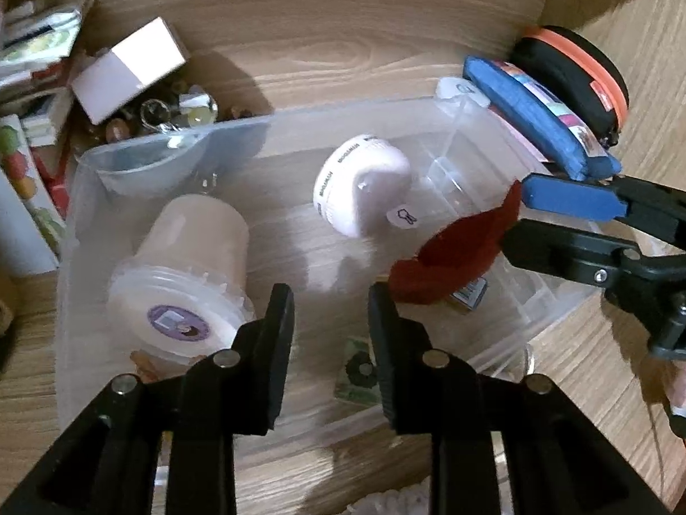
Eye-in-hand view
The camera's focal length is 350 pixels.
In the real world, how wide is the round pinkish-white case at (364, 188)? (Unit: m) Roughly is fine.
The round pinkish-white case at (364, 188): about 0.06 m.
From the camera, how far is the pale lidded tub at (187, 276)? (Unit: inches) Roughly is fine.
5 in or so.
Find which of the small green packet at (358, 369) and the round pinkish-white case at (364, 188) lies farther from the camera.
The round pinkish-white case is deeper.
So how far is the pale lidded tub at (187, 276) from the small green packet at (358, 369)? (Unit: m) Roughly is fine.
0.09 m
